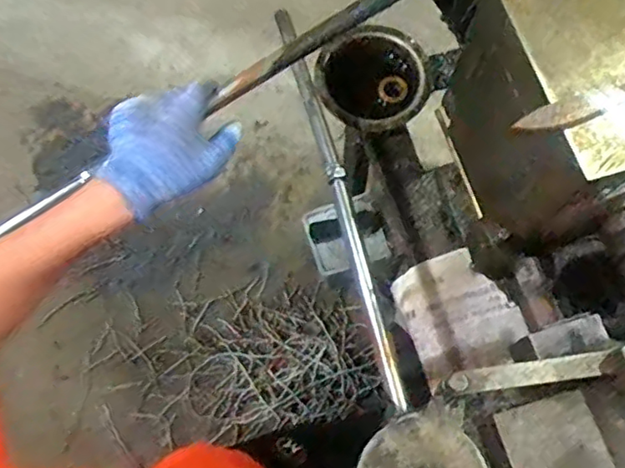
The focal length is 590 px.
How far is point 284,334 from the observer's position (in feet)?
4.443

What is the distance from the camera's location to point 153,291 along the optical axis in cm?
141.6

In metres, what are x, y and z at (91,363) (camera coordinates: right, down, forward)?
(-0.509, 0.297, 1.357)

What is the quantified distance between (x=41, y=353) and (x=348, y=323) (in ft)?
2.367

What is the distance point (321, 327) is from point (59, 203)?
37.48 inches

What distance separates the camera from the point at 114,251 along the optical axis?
143.0cm

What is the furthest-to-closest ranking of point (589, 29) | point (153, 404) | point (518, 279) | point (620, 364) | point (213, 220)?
point (213, 220), point (153, 404), point (518, 279), point (620, 364), point (589, 29)

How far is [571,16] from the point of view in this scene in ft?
1.396

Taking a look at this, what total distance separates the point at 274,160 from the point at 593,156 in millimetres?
1179

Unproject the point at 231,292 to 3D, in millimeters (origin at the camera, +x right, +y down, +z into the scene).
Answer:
(-195, 139, 1407)

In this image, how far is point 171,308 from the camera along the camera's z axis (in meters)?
1.394

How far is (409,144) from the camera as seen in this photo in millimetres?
704

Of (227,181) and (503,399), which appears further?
(227,181)

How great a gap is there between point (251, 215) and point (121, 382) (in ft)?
1.621

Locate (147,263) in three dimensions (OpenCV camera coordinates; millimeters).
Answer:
(-403, 72, 1437)

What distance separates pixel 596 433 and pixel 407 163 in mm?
365

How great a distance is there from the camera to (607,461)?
457mm

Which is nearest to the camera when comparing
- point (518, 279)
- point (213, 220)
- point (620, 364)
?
point (620, 364)

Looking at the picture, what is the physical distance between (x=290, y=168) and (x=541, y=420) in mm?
1129

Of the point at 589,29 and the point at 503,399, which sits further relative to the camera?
the point at 503,399

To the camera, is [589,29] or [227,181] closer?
[589,29]

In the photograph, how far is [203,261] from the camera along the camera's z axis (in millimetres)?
1437

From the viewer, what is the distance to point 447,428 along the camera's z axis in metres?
0.460
